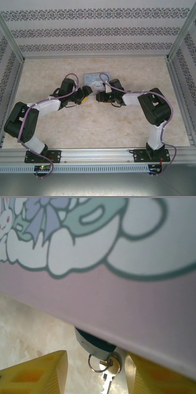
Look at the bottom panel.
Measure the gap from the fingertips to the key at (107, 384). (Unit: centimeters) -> ~2.9 cm
